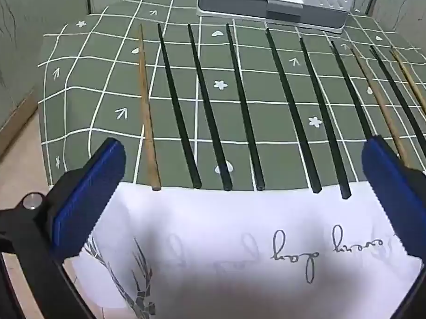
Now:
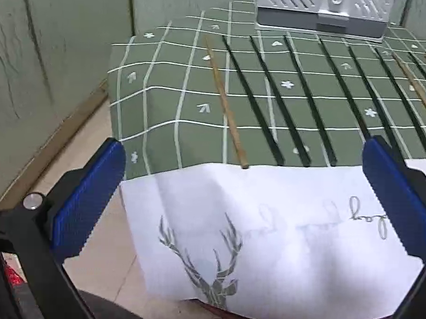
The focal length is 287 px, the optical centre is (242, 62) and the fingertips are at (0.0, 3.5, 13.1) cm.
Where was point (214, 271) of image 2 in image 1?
[135, 289]
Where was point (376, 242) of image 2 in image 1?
[301, 286]
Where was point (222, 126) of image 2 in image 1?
[138, 137]
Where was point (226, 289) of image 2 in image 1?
[147, 308]
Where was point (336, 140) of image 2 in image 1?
[267, 157]
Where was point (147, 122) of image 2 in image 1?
[66, 127]
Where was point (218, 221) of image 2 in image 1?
[130, 245]
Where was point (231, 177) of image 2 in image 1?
[141, 200]
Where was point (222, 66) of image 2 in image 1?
[151, 62]
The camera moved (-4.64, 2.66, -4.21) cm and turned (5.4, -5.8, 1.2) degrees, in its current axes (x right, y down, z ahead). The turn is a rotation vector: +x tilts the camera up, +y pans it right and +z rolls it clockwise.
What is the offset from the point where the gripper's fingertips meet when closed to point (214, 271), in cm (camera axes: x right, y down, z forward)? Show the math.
In image 1: (135, 289)
Lens distortion: too large to triangulate
Estimated depth ≈ 20.7 cm
Right of the camera ≈ -2.5 cm
Down from the camera ≈ 18.8 cm
Offset = (right, down, depth) - fingertips = (-2.5, 18.8, 20.7) - (0.0, 3.5, 13.1) = (-2.5, 15.3, 7.6) cm
Would closing now pinch that exact spot? no
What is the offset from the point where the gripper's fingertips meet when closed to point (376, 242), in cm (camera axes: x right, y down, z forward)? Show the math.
In image 1: (301, 286)
Lens distortion: too large to triangulate
Estimated depth ≈ 17.3 cm
Right of the camera ≈ 10.5 cm
Down from the camera ≈ 14.1 cm
Offset = (right, down, depth) - fingertips = (10.5, 14.1, 17.3) - (0.0, 3.5, 13.1) = (10.5, 10.6, 4.2) cm
Would closing now pinch that exact spot? no
